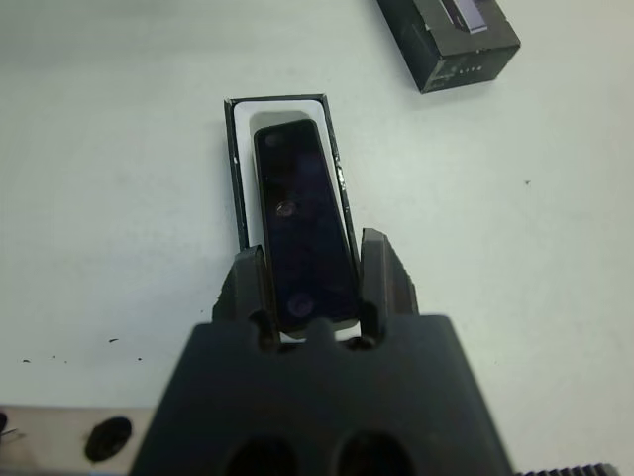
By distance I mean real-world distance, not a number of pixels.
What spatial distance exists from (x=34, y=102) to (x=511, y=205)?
0.268 metres

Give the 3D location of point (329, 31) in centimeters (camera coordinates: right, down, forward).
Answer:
(0.1, -14.1, 18.4)

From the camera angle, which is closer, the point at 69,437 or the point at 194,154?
the point at 69,437

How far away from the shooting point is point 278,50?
17.6 centimetres

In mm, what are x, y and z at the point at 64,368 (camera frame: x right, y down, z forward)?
(-111, 48, 122)

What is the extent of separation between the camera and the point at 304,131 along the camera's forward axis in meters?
0.125

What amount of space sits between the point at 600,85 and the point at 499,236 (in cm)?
16.2

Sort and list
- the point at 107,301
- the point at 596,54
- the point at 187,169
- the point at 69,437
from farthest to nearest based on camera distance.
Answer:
the point at 596,54, the point at 187,169, the point at 107,301, the point at 69,437

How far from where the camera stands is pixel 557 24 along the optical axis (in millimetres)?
219

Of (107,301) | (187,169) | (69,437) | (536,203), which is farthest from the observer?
(536,203)

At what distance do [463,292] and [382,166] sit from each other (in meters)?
0.081

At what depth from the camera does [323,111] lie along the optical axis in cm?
14.3

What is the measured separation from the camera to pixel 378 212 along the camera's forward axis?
158 millimetres

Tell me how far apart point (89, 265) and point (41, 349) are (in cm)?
4.0

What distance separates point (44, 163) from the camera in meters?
0.142

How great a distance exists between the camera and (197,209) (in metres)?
0.146

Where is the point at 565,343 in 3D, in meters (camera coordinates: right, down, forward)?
(0.127, 0.047, 0.155)

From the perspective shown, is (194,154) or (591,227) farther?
(591,227)

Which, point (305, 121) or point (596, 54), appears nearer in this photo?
point (305, 121)

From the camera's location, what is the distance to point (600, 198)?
0.598 feet

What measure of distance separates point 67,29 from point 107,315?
0.169 metres

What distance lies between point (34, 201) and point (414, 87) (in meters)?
0.214

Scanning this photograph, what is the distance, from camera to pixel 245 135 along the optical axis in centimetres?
13.5
